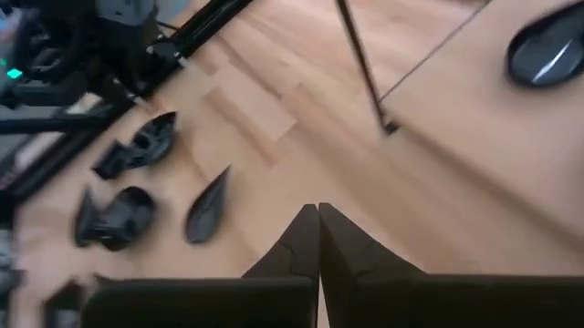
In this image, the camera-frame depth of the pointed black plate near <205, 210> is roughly 13.5 inches.
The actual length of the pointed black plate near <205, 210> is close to 3.3 inches.
